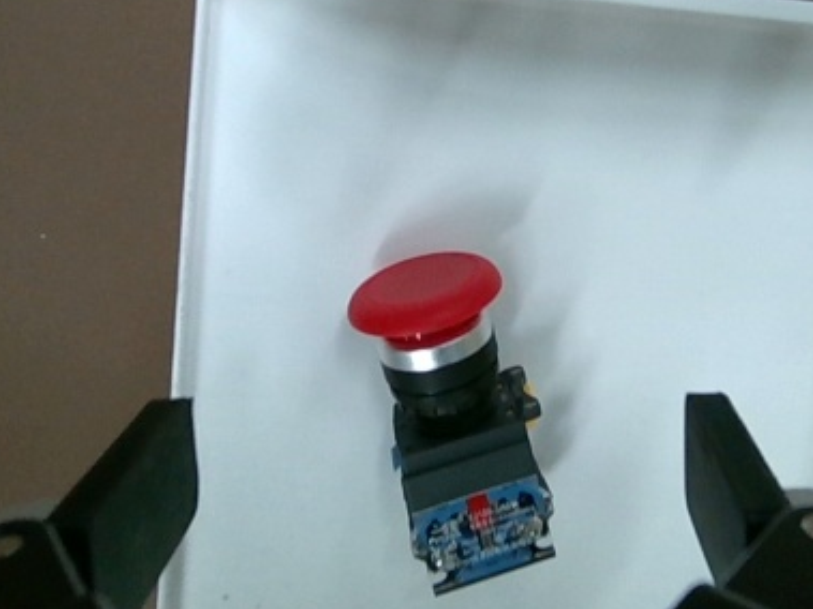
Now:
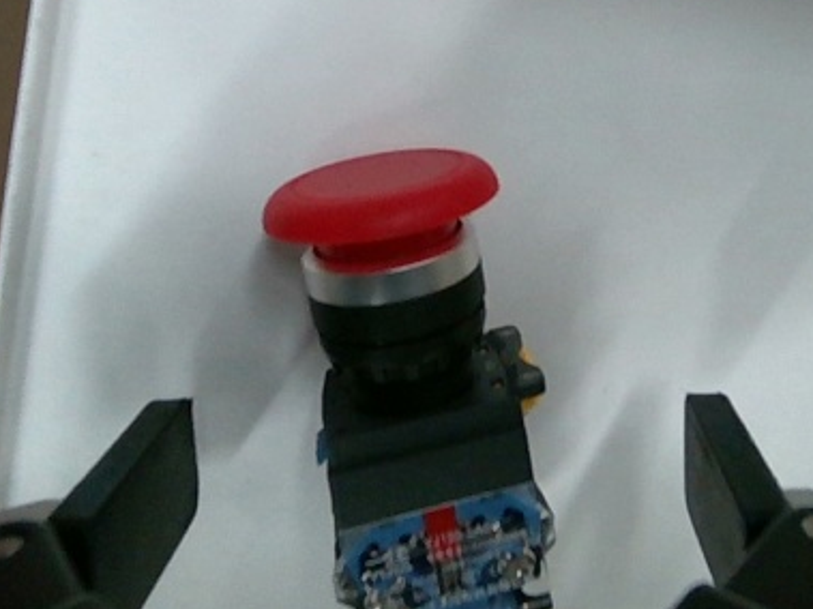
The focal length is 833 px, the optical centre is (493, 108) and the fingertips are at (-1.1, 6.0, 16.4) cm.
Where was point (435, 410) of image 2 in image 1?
[469, 432]
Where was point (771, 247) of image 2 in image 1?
[707, 288]
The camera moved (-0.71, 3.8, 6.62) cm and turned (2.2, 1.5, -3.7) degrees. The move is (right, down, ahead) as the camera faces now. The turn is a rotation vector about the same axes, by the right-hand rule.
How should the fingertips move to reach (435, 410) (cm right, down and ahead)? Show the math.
Same point in image 1: (469, 432)
Lens distortion: small
Without the rotation = (469, 432) rotated by (-2.2, -1.5, 3.7) degrees = (424, 467)
Shift in y = 467 - 410 = 57 px
Pixels from centre = 467 - 108 = 359 px
Depth = (focal length * move down - pixels from centre * move ahead) / shift = (833 * 3.8 - 359 * 6.62) / 57 = (3165.4 - 2376.58) / 57 = 788.82 / 57 = 13.8 cm
Right of the camera = (x - centre x) * depth / focal length = (435 - 493) * 13.8 / 833 = -1.0 cm
Down from the camera = (y - centre y) * depth / focal length = (410 - 108) * 13.8 / 833 = 5.0 cm
From the fingertips = (right, down, depth) - fingertips = (-1.0, 5.0, 13.8) - (-1.1, 6.0, 16.4) = (0.1, -1.0, -2.6) cm
Between the fingers? maybe
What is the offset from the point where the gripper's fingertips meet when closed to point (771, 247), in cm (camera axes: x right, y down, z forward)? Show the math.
Same point in image 1: (707, 288)
Lens distortion: small
Without the rotation = (707, 288) rotated by (-2.2, -1.5, 3.7) degrees = (673, 333)
Shift in x = 673 - 771 = -98 px
Pixels from centre = 673 - 493 = 180 px
Depth = (focal length * move right - pixels from centre * move ahead) / shift = (833 * (-0.71) - 180 * 6.62) / (-98) = (-591.43 - 1191.6) / (-98) = -1783.03 / (-98) = 18.2 cm
Right of the camera = (x - centre x) * depth / focal length = (771 - 493) * 18.2 / 833 = 6.1 cm
Down from the camera = (y - centre y) * depth / focal length = (247 - 108) * 18.2 / 833 = 3.0 cm
From the fingertips = (right, down, depth) - fingertips = (6.1, 3.0, 18.2) - (-1.1, 6.0, 16.4) = (7.2, -3.0, 1.8) cm
Between the fingers? no
